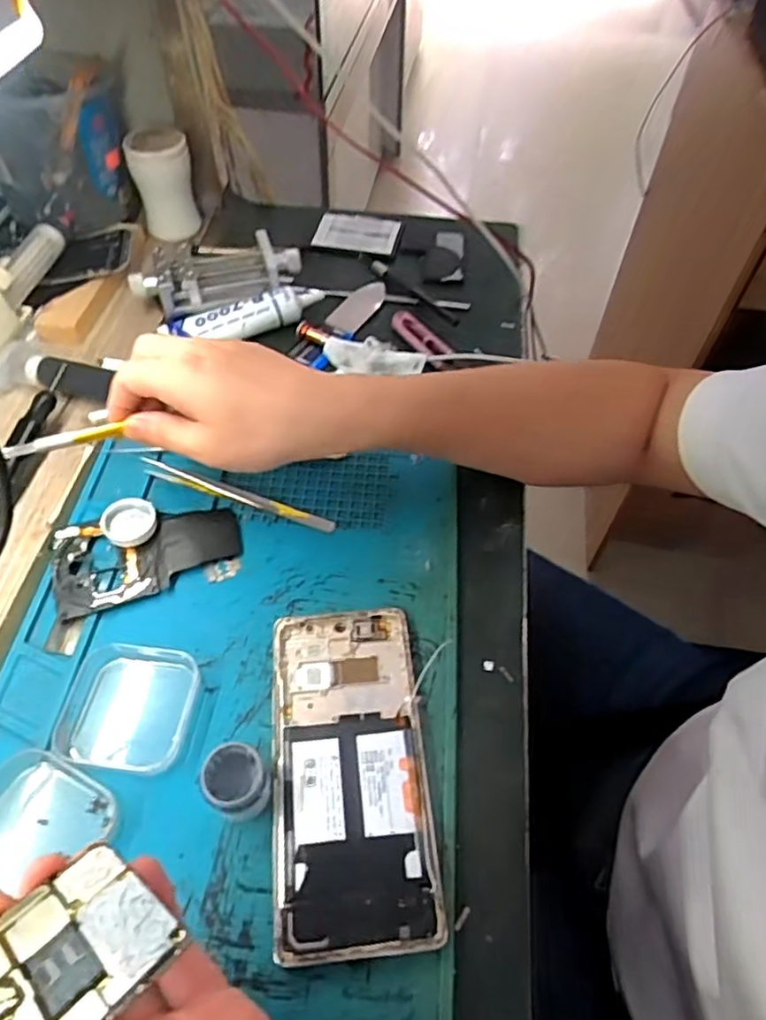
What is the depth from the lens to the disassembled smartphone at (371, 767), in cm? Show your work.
Edges: (331, 614), (362, 959)
Real span across the view: about 17.5 cm
Apparent span = sqrt((362 - 331)^2 + (959 - 614)^2) = 346 px
Focal length: about 640 px
Depth = focal length * real span / apparent span = 640 * 17.5 / 346 = 32.4 cm
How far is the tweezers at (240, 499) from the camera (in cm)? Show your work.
Edges: (143, 464), (334, 530)
Real span across the view: about 13.3 cm
Apparent span = sqrt((334 - 143)^2 + (530 - 464)^2) = 202 px
Depth = focal length * real span / apparent span = 640 * 13.3 / 202 = 42.1 cm
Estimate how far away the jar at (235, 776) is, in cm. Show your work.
Edges: (235, 742), (235, 819)
Real span across the view: about 3.7 cm
Apparent span = 819 - 742 = 77 px
Depth = focal length * real span / apparent span = 640 * 3.7 / 77 = 30.8 cm
